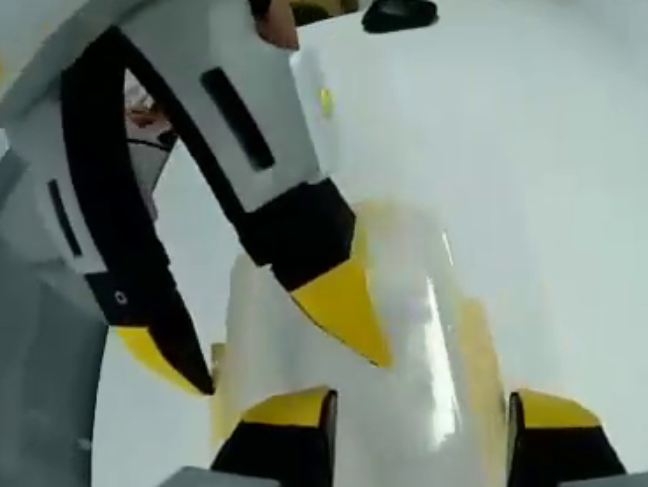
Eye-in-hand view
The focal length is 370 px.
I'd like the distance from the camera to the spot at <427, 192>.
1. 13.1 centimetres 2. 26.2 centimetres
2.

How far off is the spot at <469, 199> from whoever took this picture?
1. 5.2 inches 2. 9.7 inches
2.

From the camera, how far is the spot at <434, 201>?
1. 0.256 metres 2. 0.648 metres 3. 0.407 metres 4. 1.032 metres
1.

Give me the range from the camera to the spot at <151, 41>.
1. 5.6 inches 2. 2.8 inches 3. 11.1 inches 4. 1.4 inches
2.

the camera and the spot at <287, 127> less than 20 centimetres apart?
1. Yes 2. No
1.

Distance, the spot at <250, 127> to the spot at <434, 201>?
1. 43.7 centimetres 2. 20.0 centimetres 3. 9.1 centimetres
2.

